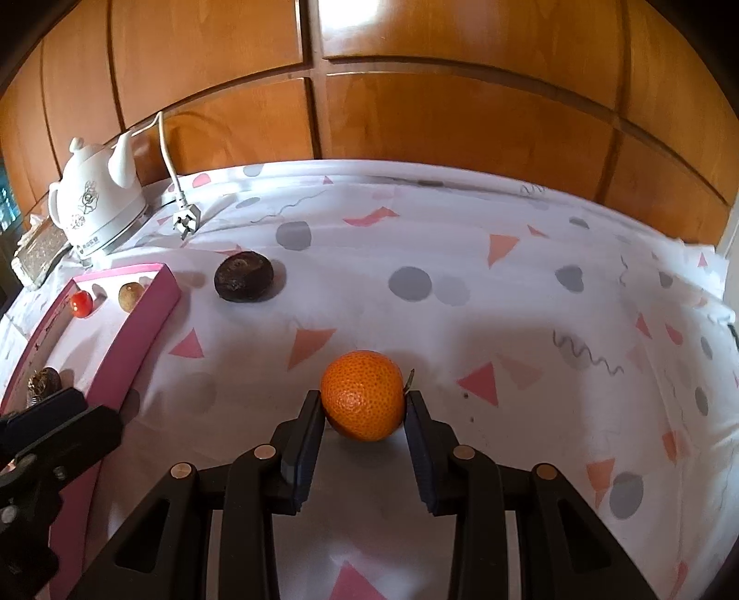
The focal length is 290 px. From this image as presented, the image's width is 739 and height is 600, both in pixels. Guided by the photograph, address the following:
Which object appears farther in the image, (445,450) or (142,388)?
(142,388)

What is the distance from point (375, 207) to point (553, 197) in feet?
0.73

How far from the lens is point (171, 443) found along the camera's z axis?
11.7 cm

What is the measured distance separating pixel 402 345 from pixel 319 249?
105mm

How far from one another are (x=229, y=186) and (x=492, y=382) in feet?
1.24

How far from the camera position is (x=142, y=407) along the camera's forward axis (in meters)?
0.13

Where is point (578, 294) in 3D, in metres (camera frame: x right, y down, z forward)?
(0.177, -0.023, 0.184)

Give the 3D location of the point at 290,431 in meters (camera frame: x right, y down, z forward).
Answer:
(-0.025, 0.038, 0.091)

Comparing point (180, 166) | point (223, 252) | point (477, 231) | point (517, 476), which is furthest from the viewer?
point (180, 166)

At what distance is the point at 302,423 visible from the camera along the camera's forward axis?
9.4 cm

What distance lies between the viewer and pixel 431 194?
0.28 meters

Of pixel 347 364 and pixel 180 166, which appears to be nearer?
pixel 347 364

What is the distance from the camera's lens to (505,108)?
0.743ft

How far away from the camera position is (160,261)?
211 millimetres

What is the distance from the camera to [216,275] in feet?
0.60

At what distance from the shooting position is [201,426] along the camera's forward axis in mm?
127

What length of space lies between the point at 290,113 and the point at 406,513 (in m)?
0.40

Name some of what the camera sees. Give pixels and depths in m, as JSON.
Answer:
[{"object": "orange", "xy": [362, 395], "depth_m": 0.103}]
